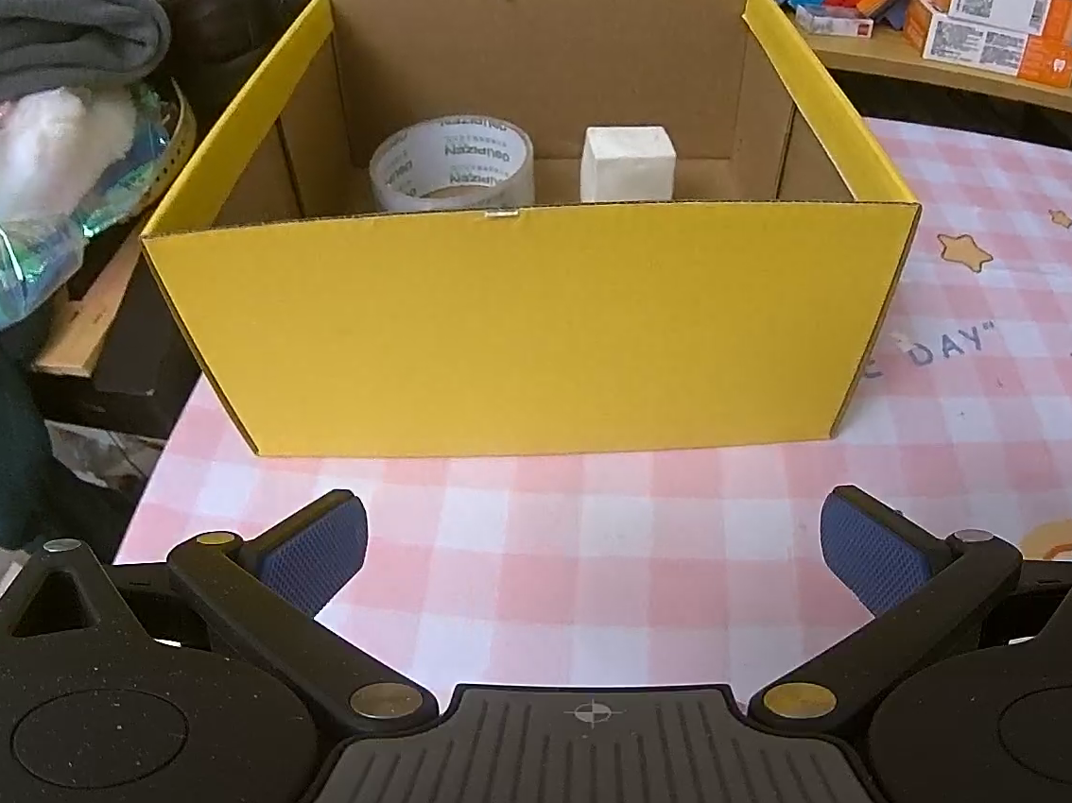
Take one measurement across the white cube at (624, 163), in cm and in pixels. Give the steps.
Actual size ≈ 4.5 cm
Edge pixels: (582, 164), (675, 163)
Apparent size = √((675 − 582)² + (164 − 163)²) = 93 px
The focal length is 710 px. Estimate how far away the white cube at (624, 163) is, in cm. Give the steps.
Depth = focal length × actual size ÷ apparent size = 710 × 4.5 ÷ 93 = 34.4 cm
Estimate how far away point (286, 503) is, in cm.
25.2
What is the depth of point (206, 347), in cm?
21.8
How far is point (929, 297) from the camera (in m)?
0.341
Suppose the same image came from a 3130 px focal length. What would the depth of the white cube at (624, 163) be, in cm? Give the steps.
Depth = focal length × actual size ÷ apparent size = 3130 × 4.5 ÷ 93 = 151.5 cm
